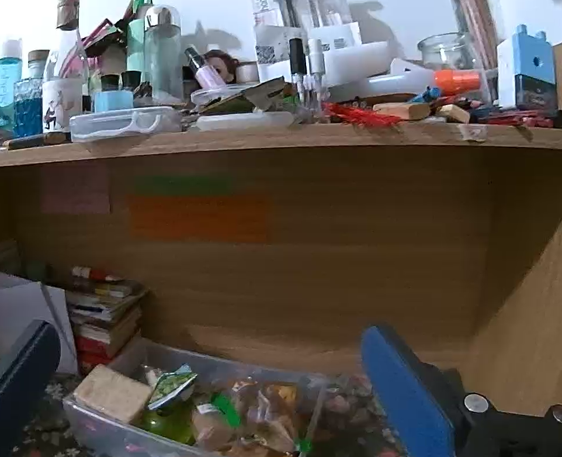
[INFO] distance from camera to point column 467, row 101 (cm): 24.6
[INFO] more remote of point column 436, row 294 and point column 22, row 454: point column 436, row 294
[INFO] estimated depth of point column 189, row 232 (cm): 49.6
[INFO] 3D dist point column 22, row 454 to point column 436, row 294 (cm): 56.7
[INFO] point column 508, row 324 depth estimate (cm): 36.4
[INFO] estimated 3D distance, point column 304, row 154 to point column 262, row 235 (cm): 12.2
